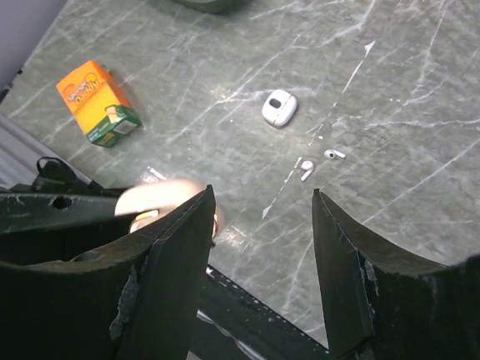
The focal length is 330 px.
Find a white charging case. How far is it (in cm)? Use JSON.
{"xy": [280, 106], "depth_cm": 49.2}
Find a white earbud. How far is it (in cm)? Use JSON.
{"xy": [308, 166], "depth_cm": 49.1}
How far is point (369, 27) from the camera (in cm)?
51.5
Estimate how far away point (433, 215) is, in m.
0.470
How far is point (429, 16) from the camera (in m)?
0.506
